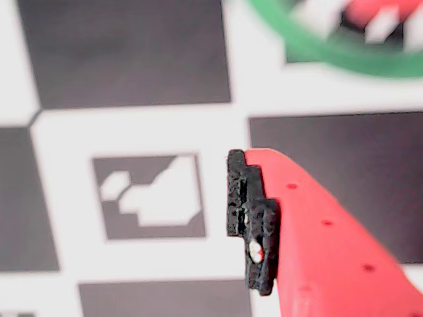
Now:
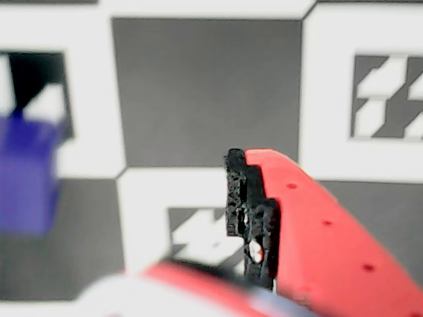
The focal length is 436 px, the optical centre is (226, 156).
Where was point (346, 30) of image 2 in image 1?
out of view
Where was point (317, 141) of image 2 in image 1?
out of view
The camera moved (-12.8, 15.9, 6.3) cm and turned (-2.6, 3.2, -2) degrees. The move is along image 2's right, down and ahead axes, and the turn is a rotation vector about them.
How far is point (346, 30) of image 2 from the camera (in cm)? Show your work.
Same point in image 1: out of view, so can't triangulate
Depth by eye ≈ 13.2 cm
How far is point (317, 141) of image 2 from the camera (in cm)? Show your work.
Same point in image 1: out of view, so can't triangulate
Depth by eye ≈ 15.0 cm
